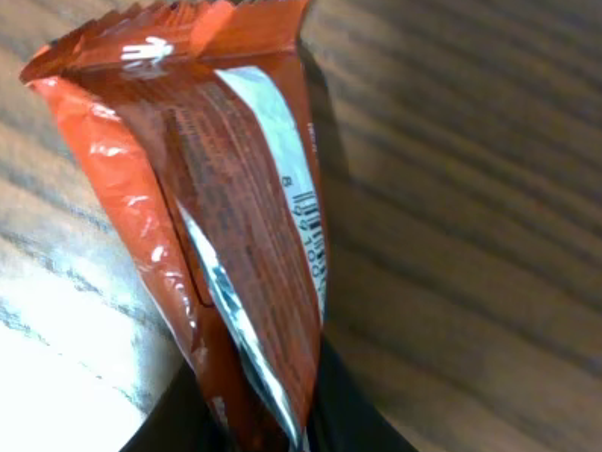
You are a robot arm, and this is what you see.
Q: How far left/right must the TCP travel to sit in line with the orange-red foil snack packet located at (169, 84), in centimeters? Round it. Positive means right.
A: -1
